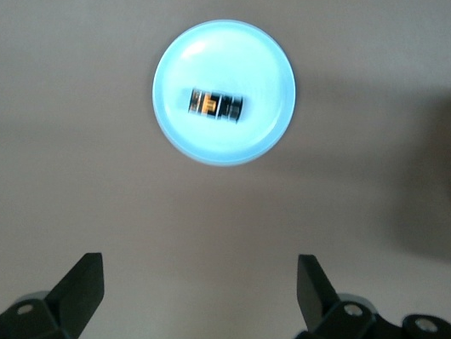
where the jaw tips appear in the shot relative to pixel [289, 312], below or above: Above.
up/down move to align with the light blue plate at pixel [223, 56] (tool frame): 0.156 meters up.
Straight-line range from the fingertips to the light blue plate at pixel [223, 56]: 0.319 meters.
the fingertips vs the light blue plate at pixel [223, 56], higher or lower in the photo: Lower.
